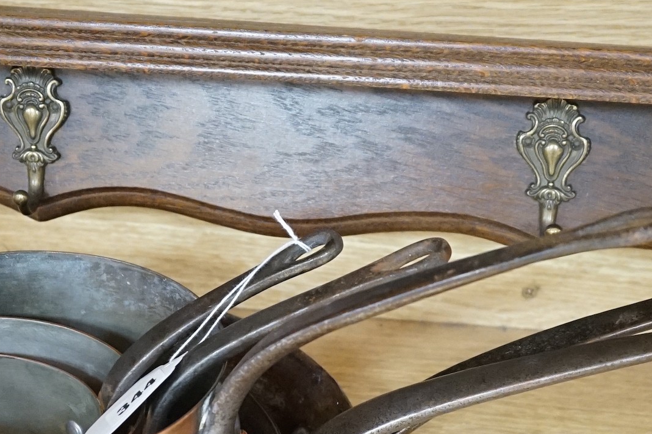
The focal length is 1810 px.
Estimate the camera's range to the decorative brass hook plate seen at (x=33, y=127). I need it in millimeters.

about 831 millimeters

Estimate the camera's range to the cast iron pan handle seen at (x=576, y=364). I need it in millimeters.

about 672 millimeters

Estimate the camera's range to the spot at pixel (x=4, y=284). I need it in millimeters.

about 777 millimeters

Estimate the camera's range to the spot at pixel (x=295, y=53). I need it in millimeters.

about 782 millimeters

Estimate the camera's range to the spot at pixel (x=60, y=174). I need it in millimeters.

about 850 millimeters

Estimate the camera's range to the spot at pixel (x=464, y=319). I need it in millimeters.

about 979 millimeters

